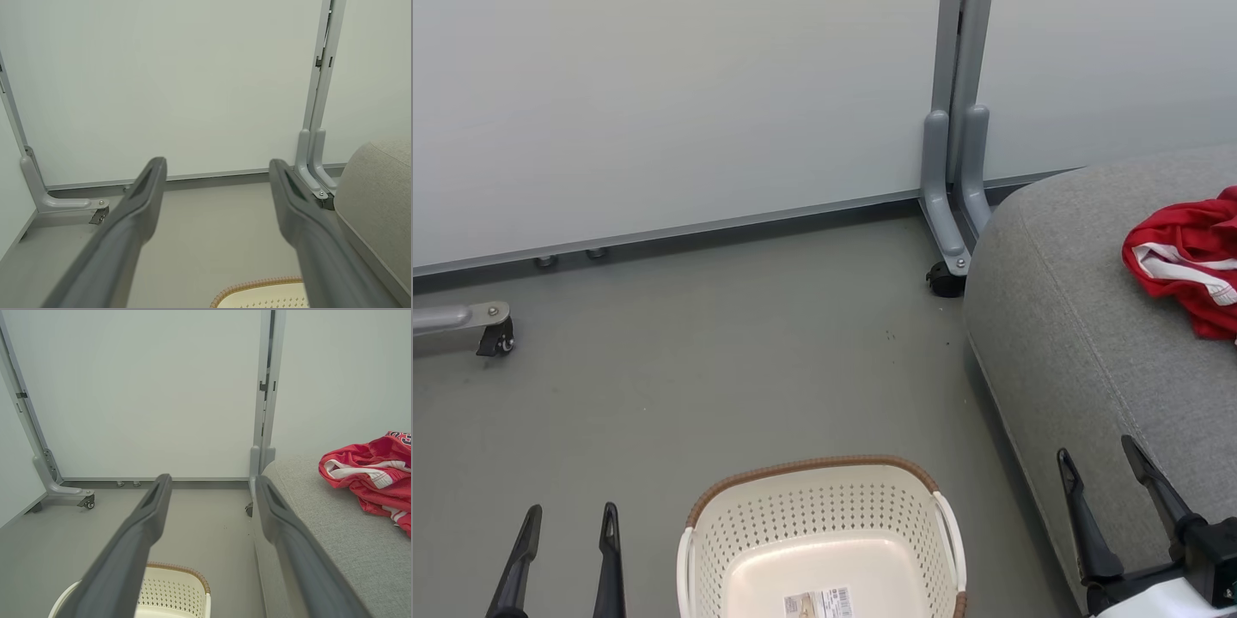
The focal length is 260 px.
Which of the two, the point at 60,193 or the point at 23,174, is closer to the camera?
the point at 23,174

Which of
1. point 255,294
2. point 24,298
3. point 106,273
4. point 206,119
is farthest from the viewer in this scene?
point 206,119

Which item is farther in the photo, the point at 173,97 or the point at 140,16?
the point at 173,97

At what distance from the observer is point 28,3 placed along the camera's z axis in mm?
662

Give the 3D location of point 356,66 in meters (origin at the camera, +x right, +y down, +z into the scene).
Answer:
(0.528, -0.305, 0.879)

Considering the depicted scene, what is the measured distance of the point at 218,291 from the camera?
636mm

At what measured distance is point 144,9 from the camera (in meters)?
0.71

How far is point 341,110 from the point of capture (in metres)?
0.94

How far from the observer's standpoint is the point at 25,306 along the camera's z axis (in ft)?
1.99

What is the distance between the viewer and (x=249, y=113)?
901 mm

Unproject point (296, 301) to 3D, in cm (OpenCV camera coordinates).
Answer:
(17.9, 29.1, 50.1)

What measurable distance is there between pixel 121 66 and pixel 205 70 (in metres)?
0.25

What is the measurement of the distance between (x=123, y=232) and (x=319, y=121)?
1.00m

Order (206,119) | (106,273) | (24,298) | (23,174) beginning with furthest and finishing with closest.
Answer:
1. (206,119)
2. (23,174)
3. (24,298)
4. (106,273)

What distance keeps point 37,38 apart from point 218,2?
0.52 m

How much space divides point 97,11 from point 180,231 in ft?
2.24

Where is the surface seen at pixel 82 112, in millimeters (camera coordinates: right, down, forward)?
(-385, -130, 811)

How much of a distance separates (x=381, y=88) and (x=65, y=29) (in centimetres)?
106.8

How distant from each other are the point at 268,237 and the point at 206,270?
0.23 m

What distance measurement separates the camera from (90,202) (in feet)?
2.71

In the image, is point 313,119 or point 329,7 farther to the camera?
point 313,119

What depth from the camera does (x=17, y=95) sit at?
75.8 cm

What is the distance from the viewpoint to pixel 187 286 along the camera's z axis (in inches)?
25.62
